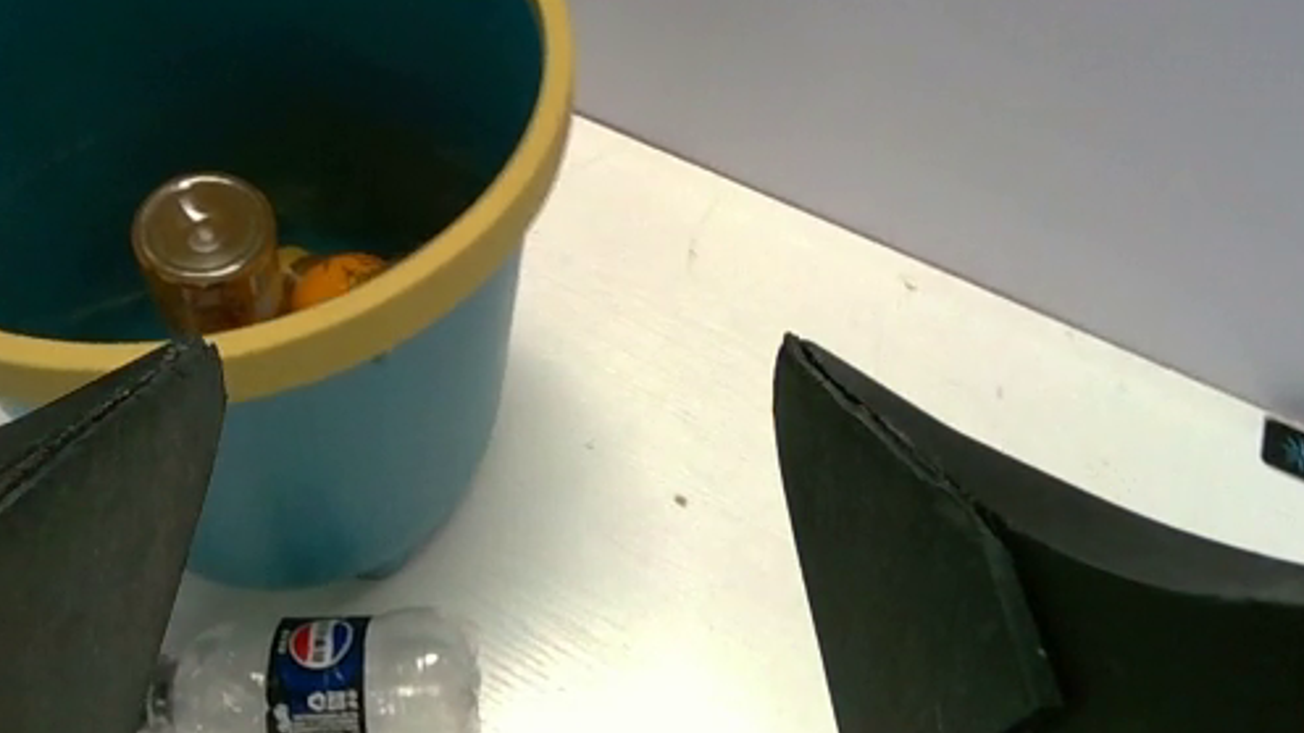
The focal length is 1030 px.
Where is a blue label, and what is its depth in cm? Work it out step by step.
Location: (314, 687)
Opposite edges: (266, 687), (364, 687)
Apparent size = 364 - 266 = 98 px
Physical size ≈ 4.0 cm
Distance from the camera = focal length · physical size / apparent size = 1030 · 4.0 / 98 = 42.0 cm
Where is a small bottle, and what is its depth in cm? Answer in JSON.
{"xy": [385, 687], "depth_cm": 42.2}
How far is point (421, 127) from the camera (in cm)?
48.2
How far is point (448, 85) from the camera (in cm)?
45.2
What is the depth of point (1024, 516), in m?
0.084
